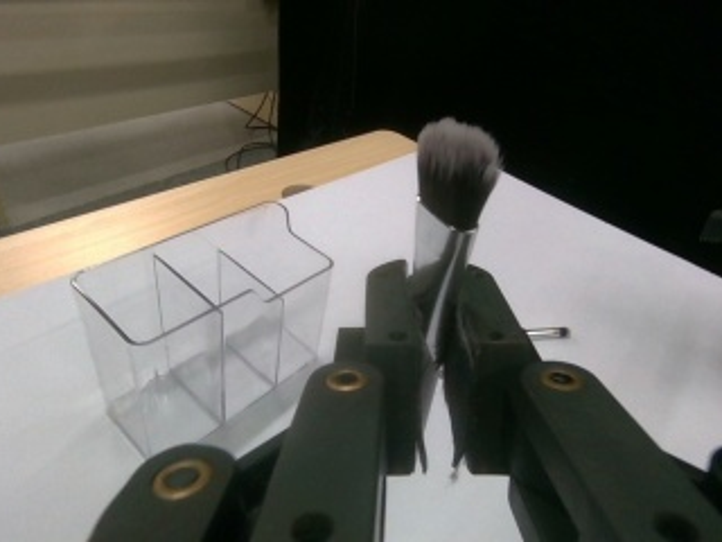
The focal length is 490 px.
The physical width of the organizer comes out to 13 cm.
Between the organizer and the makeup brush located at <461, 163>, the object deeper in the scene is the organizer.
